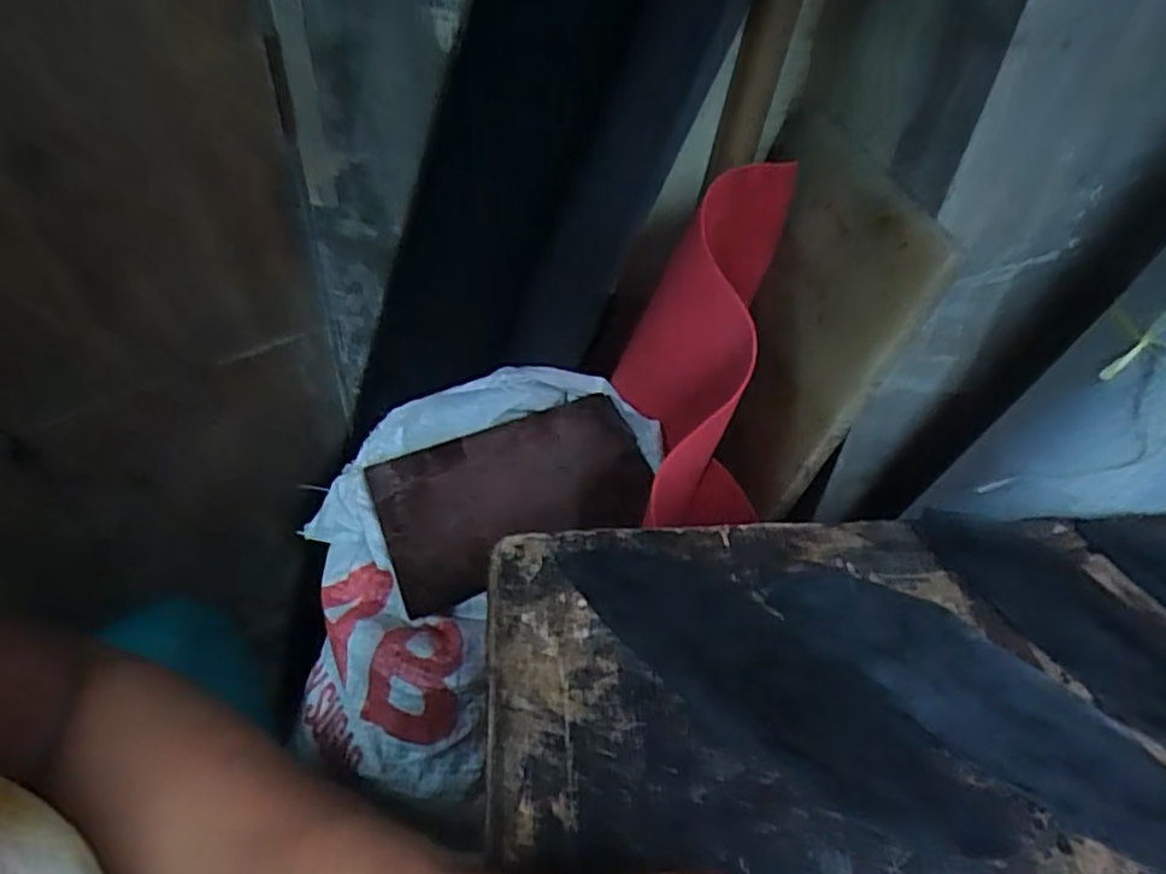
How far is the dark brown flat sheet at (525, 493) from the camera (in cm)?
75.6
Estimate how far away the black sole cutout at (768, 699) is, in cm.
33.8
